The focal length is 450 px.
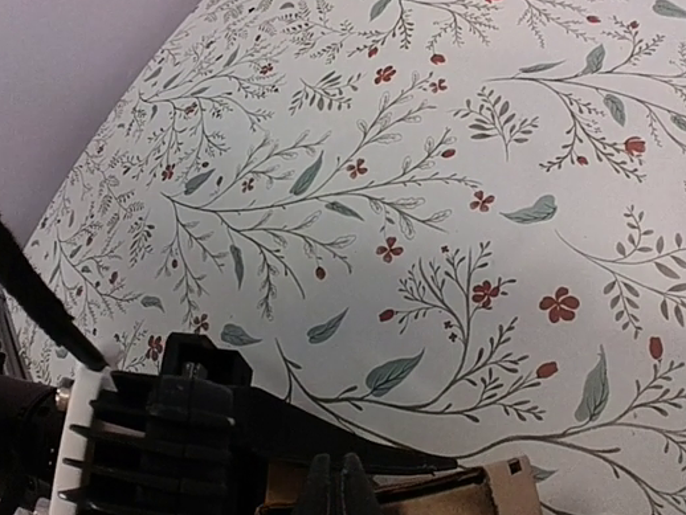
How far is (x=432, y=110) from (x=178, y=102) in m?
0.288

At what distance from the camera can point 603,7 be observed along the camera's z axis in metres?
0.232

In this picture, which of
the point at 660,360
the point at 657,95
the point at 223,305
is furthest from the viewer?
the point at 223,305

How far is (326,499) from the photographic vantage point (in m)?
0.074

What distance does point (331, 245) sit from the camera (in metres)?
0.257

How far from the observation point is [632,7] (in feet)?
0.725

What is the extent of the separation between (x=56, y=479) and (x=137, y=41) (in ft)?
2.083

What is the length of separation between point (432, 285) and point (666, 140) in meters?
0.145

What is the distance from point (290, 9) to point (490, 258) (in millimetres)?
337

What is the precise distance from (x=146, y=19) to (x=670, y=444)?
706 mm

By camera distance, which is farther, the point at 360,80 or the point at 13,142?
the point at 13,142

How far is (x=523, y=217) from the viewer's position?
209mm

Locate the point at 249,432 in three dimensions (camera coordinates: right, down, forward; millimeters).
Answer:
(-28, 53, 128)

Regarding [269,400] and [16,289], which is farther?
[269,400]

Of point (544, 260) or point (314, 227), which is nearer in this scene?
point (544, 260)

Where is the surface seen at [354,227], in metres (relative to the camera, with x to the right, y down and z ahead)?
(0.006, -0.017, 0.255)

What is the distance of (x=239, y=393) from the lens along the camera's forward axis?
0.440 feet

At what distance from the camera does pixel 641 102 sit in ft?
0.650

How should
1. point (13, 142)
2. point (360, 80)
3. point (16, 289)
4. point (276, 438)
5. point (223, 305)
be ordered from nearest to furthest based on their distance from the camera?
1. point (16, 289)
2. point (276, 438)
3. point (223, 305)
4. point (360, 80)
5. point (13, 142)

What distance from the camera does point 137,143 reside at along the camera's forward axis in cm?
43.3

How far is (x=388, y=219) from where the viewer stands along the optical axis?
0.808ft

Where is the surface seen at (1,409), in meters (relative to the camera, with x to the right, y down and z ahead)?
(-0.118, 0.055, 0.120)

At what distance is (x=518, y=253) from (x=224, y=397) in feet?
0.566
